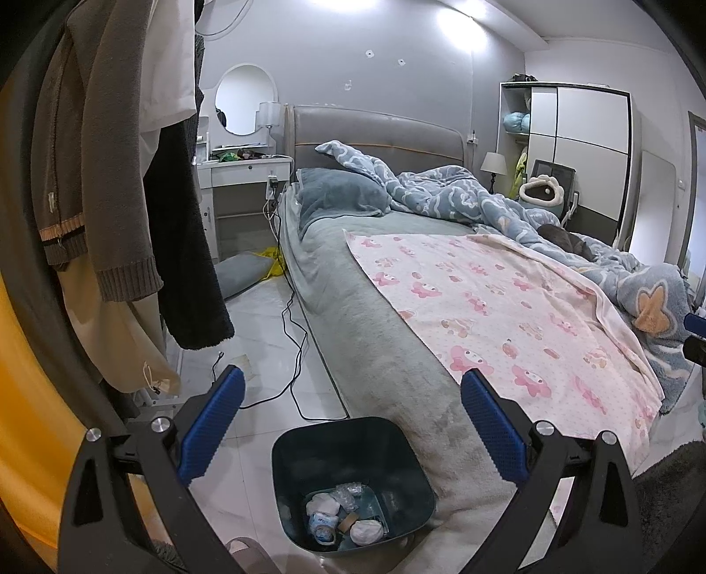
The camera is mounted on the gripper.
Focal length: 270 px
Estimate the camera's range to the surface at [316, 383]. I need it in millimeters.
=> 851 mm from the camera.
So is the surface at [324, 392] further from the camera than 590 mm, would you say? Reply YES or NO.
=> YES
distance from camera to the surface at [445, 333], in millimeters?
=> I'd estimate 400 mm.
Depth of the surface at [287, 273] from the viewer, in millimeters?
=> Estimated at 1463 mm.
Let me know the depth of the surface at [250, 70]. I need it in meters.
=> 1.300 m or so.
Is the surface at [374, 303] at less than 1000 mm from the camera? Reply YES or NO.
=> YES
